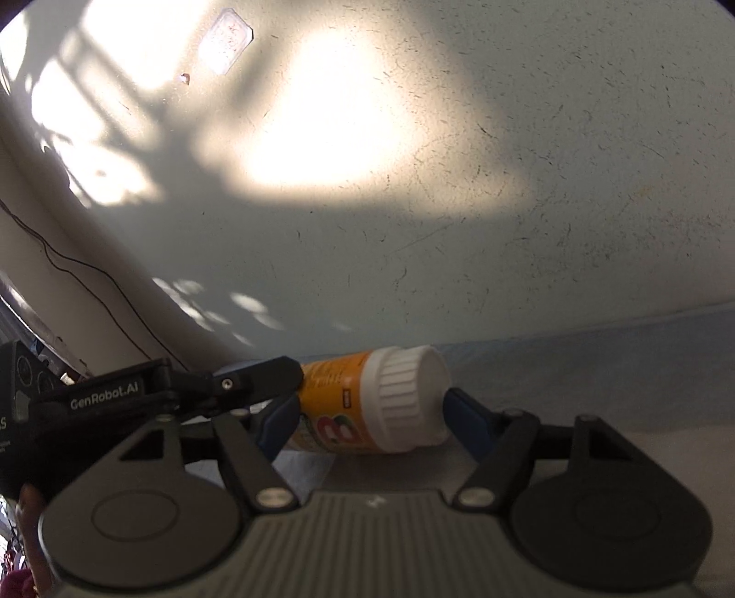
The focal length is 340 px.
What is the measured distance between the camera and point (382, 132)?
0.426ft

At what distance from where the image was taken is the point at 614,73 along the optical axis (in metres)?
0.070

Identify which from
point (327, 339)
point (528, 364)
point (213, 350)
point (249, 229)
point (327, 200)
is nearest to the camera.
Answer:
point (528, 364)

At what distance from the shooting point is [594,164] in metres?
0.099

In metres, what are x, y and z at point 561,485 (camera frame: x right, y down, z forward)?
(0.036, 0.033, 0.054)

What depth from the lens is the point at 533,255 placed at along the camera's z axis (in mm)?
143

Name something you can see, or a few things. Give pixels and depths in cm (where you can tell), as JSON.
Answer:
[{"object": "thin cable", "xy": [82, 262]}, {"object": "small sticker", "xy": [225, 41], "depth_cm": 11.3}, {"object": "like bottle", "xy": [335, 391], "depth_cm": 12.7}]

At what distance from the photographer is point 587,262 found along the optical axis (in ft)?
0.429

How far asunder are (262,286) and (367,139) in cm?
16.6

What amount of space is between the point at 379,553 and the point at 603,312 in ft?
0.506

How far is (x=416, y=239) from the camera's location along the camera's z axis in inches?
6.60

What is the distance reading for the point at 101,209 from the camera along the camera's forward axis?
11.87 inches

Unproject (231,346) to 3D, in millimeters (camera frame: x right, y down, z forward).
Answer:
(-185, 39, 411)

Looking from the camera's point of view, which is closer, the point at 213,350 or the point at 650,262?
the point at 650,262

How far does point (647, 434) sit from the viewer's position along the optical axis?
0.088 m

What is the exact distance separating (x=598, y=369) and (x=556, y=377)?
0.020 meters

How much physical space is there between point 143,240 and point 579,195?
0.390m

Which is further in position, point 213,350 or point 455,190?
point 213,350
